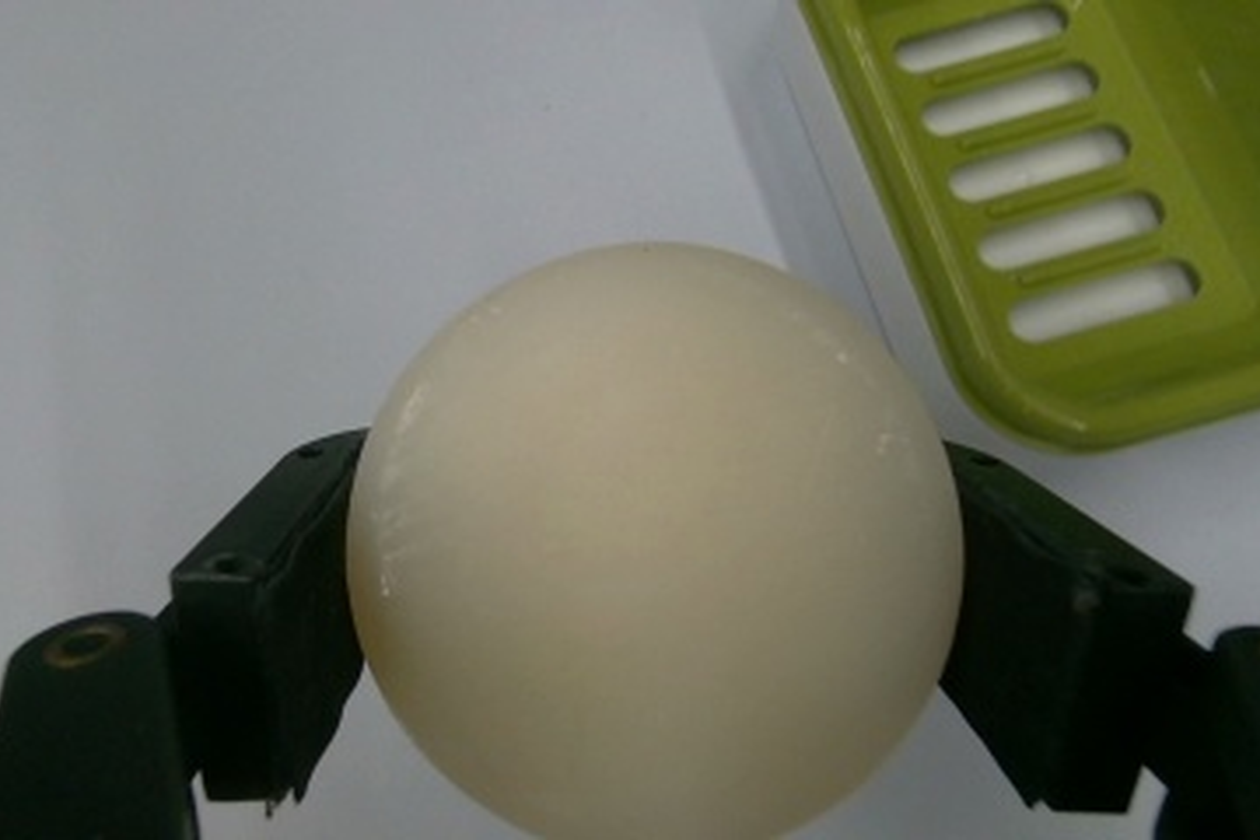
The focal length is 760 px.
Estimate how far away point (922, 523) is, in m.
0.075
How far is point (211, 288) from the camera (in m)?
0.188
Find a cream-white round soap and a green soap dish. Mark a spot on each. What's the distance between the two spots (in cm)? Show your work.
Cream-white round soap: at (656, 530), depth ≈ 7.2 cm
Green soap dish: at (1076, 127), depth ≈ 17.3 cm
Gap in the image plane ≈ 13.4 cm
Depth gap = 17.3 - 7.2 = 10.1 cm
Straight-line distance = sqrt(gap in the image plane^2 + depth gap^2) = sqrt(13.4^2 + 10.1^2) = 16.8 cm
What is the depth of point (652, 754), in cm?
7.3
